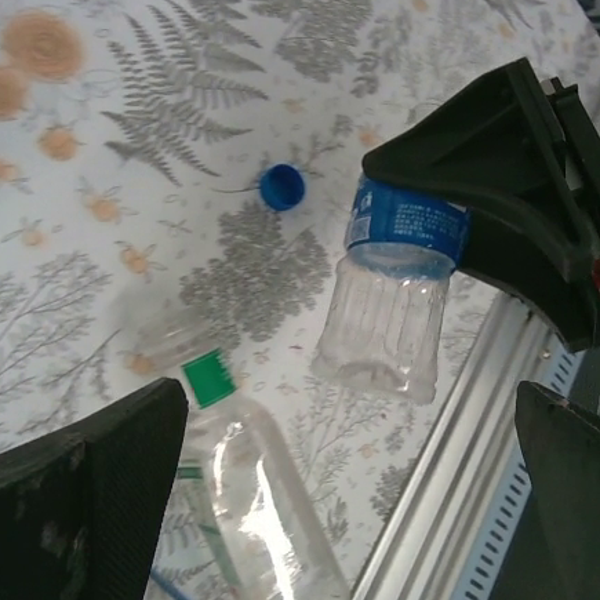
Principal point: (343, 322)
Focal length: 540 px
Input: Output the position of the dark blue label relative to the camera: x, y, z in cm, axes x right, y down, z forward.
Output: (2.3, -5.1, 25.7)
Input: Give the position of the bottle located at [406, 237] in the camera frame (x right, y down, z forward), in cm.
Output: (2.9, -4.0, 25.5)
